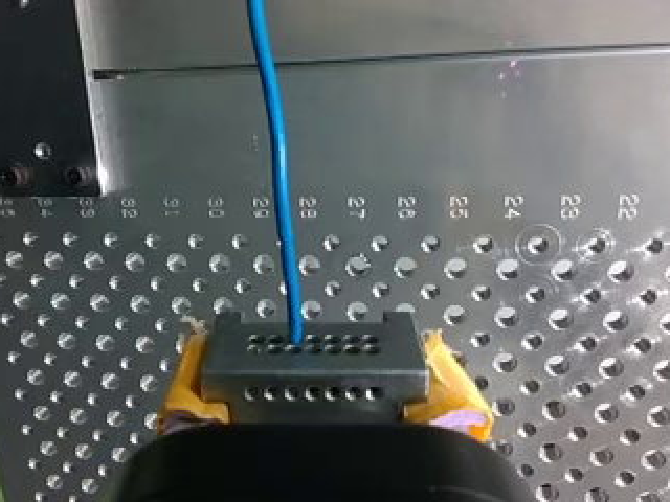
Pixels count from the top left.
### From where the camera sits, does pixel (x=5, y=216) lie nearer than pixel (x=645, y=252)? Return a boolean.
false

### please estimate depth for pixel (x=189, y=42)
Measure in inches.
9.8

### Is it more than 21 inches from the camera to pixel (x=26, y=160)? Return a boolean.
false

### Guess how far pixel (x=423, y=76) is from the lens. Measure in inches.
9.4

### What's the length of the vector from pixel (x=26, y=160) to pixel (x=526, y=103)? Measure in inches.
8.1

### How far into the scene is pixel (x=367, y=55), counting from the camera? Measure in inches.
9.4

